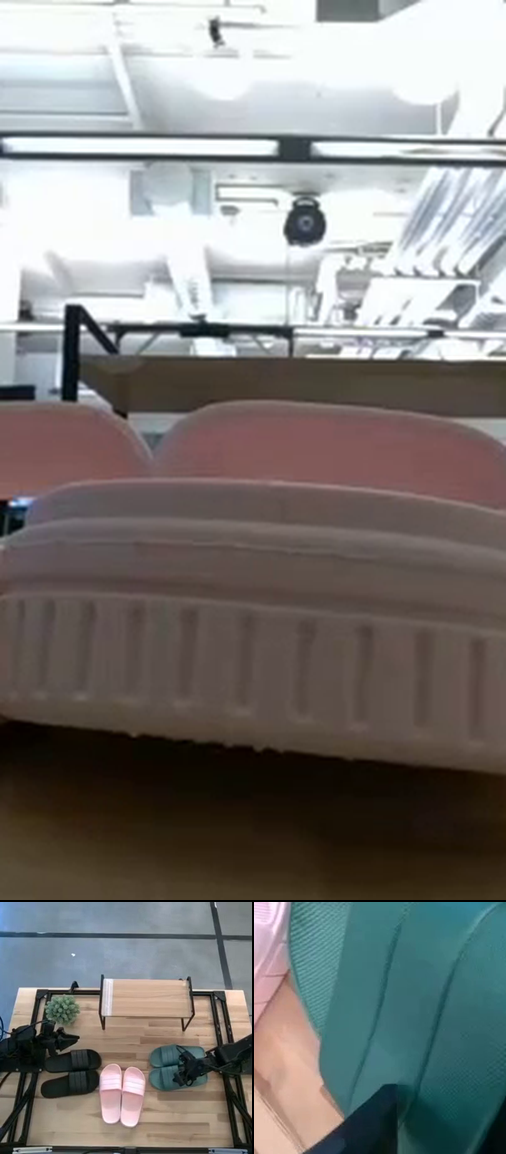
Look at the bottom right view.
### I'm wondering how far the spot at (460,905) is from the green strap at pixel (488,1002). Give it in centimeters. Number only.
2.5

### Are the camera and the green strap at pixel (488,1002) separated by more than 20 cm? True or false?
False.

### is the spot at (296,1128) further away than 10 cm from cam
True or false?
True.

